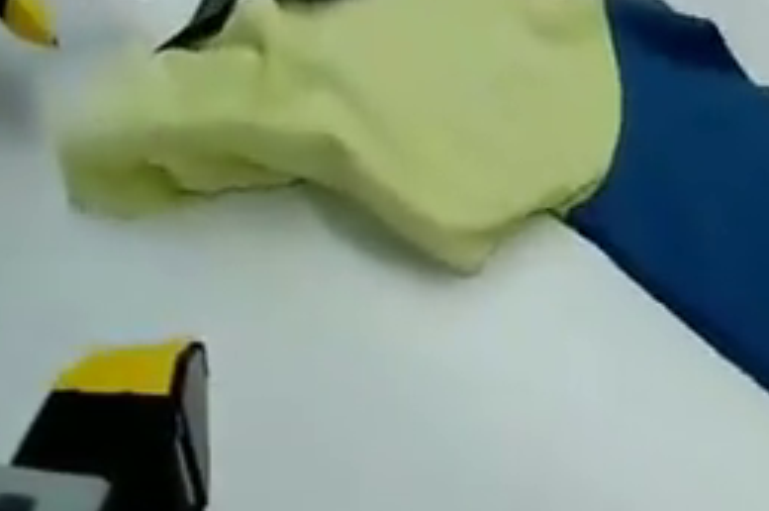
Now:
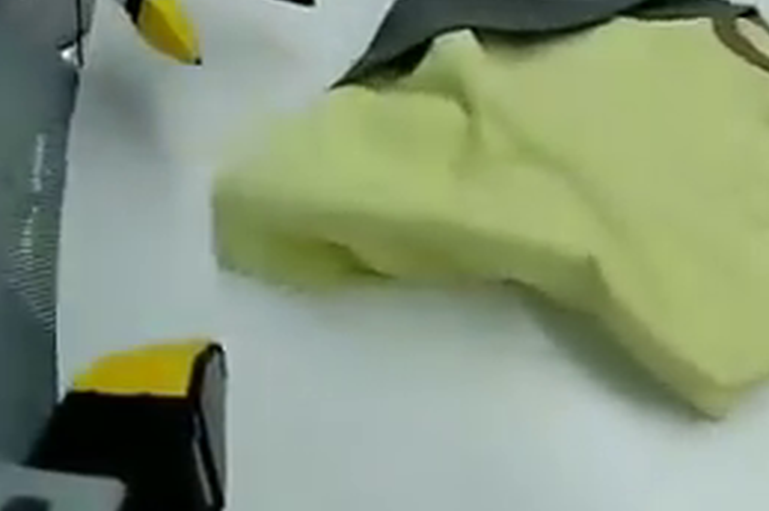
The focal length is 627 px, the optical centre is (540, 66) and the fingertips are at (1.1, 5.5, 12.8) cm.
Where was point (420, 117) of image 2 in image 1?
[224, 64]
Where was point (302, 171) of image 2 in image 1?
[126, 119]
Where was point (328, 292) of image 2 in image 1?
[153, 216]
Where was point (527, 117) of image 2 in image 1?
[315, 54]
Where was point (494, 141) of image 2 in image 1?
[285, 76]
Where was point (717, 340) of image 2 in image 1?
[473, 212]
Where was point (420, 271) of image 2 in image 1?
[225, 189]
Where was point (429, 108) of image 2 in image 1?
[231, 56]
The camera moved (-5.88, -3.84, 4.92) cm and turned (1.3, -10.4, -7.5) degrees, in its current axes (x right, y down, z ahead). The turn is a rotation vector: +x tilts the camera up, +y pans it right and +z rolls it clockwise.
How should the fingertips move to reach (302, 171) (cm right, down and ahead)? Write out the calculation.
Same point in image 1: (126, 119)
Lens distortion: too large to triangulate
Depth by eye ≈ 25.9 cm
Right of the camera ≈ -10.5 cm
Down from the camera ≈ 4.6 cm
From the fingertips = (right, down, depth) - fingertips = (-10.5, 4.6, 25.9) - (1.1, 5.5, 12.8) = (-11.6, -0.9, 13.1) cm
Is that point where the fingertips would close? no
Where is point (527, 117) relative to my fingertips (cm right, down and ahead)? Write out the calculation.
Same point in image 1: (315, 54)
Lens distortion: too large to triangulate
Depth by eye ≈ 30.7 cm
Right of the camera = (x - centre x) × depth / focal length = (527 - 540) × 30.7 / 627 = -0.6 cm
Down from the camera = (y - centre y) × depth / focal length = (117 - 66) × 30.7 / 627 = 2.5 cm
From the fingertips = (right, down, depth) - fingertips = (-0.6, 2.5, 30.7) - (1.1, 5.5, 12.8) = (-1.7, -3.0, 17.9) cm
Is that point where the fingertips would close? no
